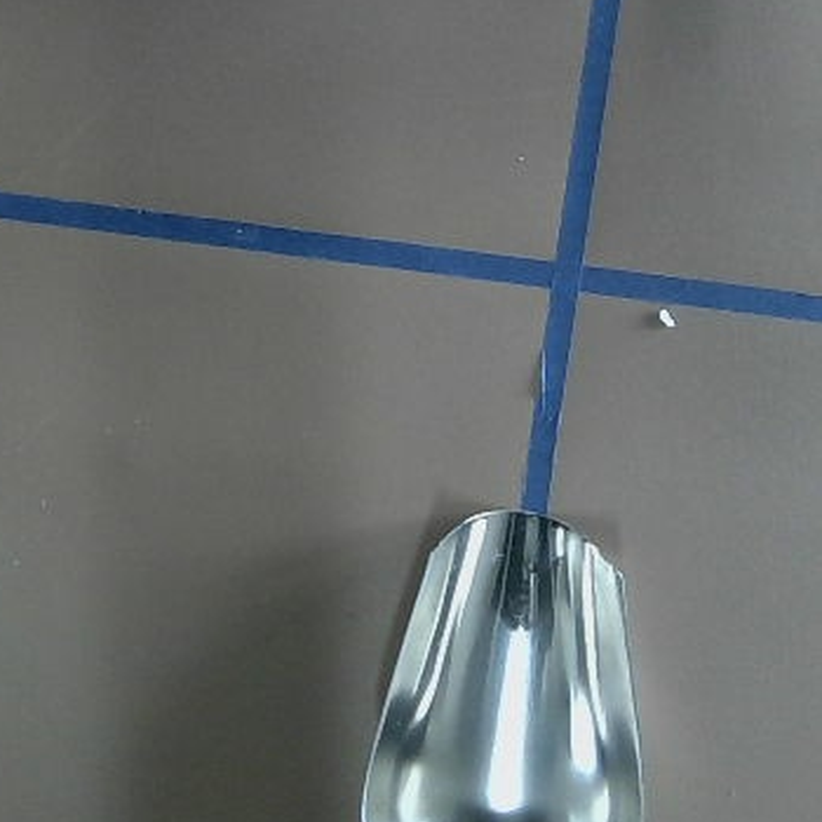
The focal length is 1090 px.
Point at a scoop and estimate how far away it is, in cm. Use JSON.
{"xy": [501, 790], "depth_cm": 38.4}
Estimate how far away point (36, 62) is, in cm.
40.4
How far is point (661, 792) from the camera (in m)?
0.411
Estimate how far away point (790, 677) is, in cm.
40.4
